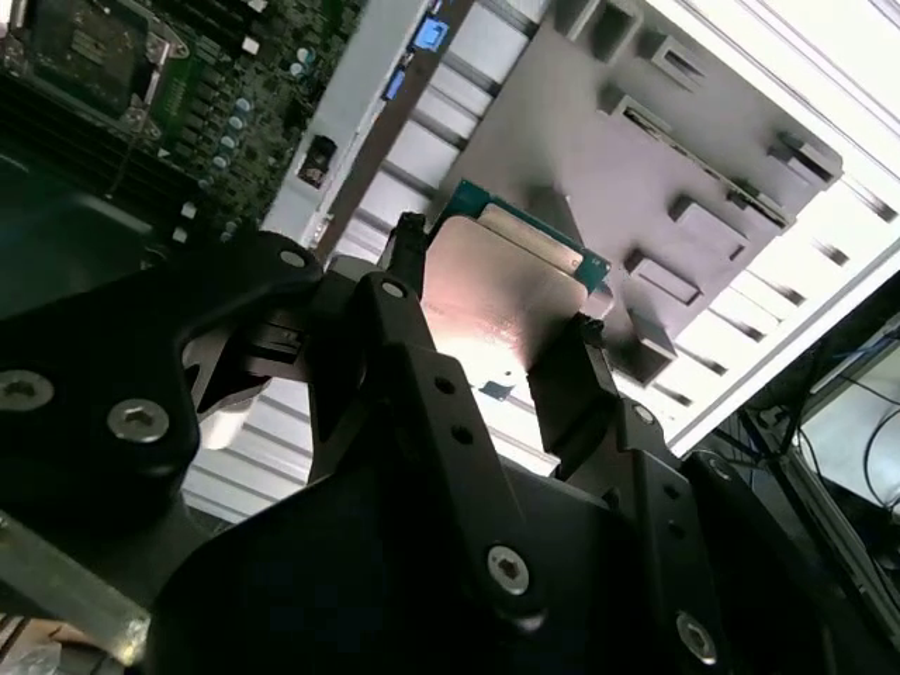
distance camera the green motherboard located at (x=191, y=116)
Approx. 34.0 cm

